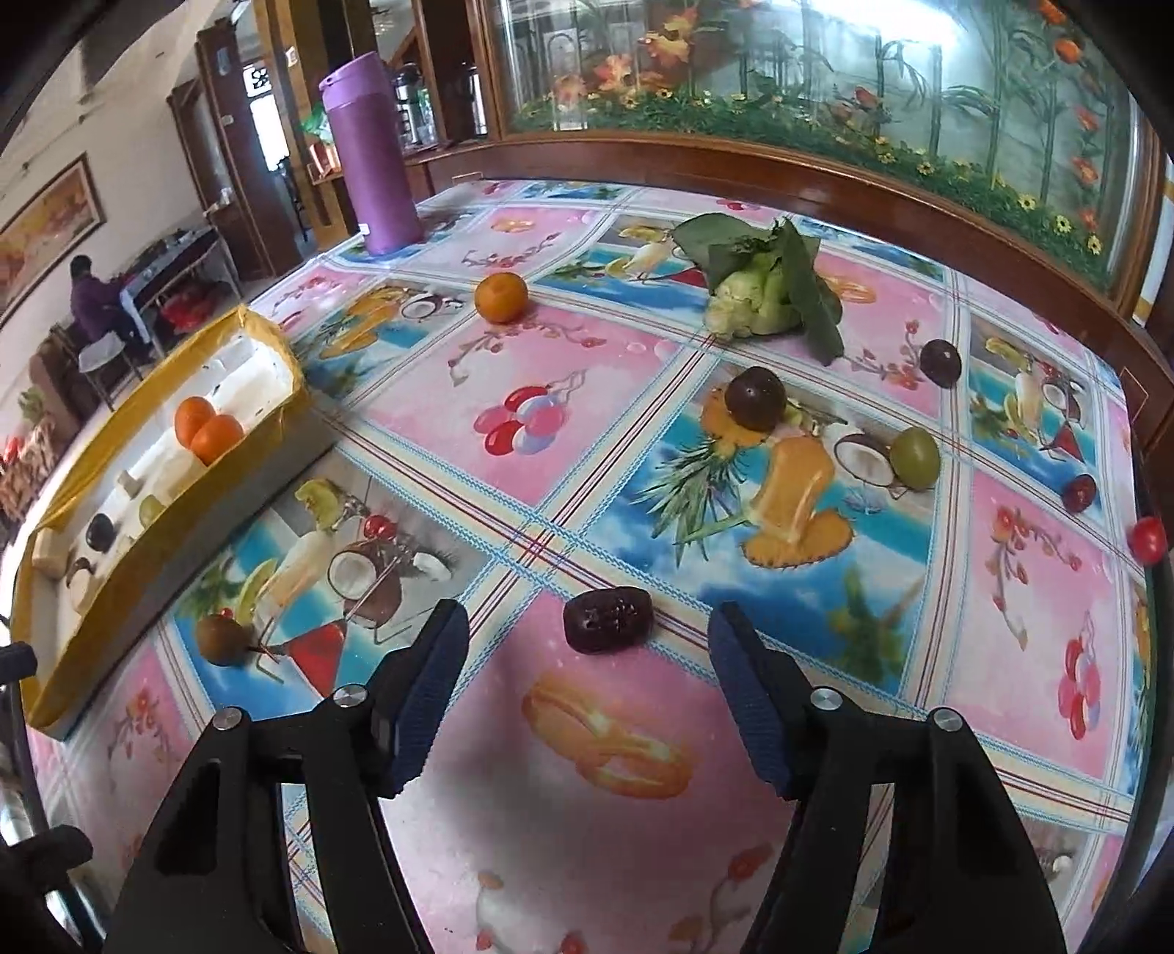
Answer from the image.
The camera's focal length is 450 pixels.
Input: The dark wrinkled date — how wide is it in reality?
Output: 1.8 centimetres
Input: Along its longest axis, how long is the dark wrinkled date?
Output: 2.5 centimetres
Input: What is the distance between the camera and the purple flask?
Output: 31.4 centimetres
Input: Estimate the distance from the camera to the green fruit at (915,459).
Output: 14.8 centimetres
